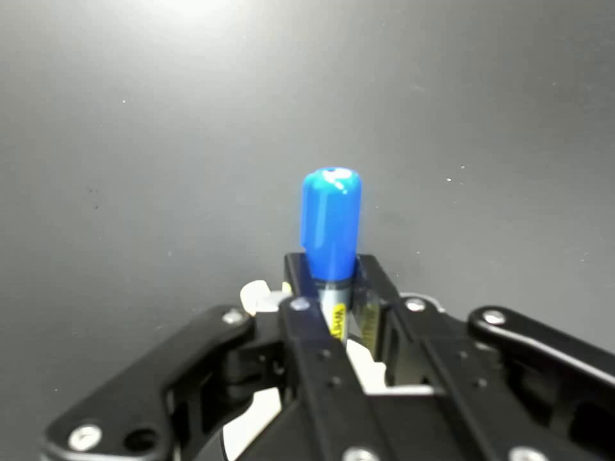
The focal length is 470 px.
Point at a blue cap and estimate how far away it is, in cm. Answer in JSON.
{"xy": [332, 186], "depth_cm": 15.5}
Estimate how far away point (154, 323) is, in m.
0.329
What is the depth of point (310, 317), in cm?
12.2
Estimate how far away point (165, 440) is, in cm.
8.5
